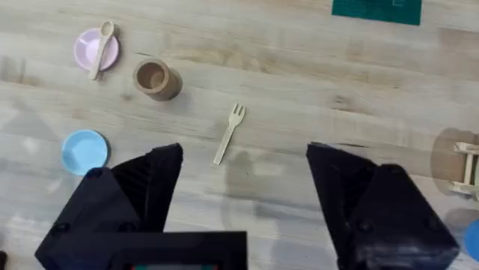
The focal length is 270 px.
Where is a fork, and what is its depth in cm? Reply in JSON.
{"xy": [238, 111], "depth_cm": 48.2}
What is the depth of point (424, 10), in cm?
50.2
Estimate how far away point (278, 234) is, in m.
0.462
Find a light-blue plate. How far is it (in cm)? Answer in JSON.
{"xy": [85, 145], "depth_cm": 47.7}
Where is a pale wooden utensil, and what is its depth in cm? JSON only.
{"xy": [107, 29], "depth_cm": 48.7}
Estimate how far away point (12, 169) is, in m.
0.479
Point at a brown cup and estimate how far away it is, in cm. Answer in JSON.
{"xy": [157, 79], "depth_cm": 47.2}
